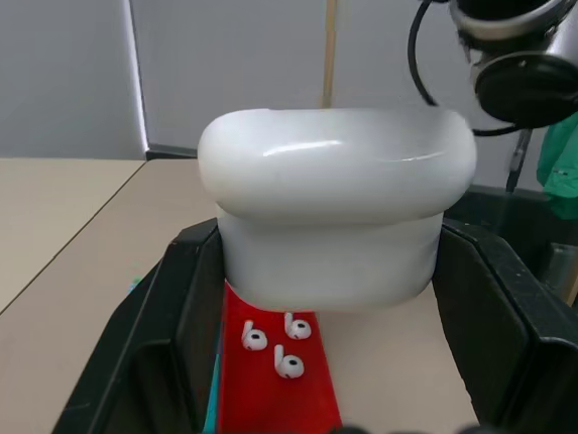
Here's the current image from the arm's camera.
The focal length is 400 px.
Which is nearest the camera out of the spot at pixel (307,280) and the spot at pixel (561,41)? -> The spot at pixel (307,280).
Guess how far the spot at pixel (396,290) is from the lens. Measure in mm. -> ~89 millimetres.
How far into the scene is the spot at pixel (33,267), counting from the camera? Measure in mm. -> ~379 millimetres.
Give me the depth of the spot at pixel (361,394). Measure in mm. -> ~253 millimetres.
quick q: the spot at pixel (517,36) farther from cam than the spot at pixel (261,228)? (yes/no) -> Yes.
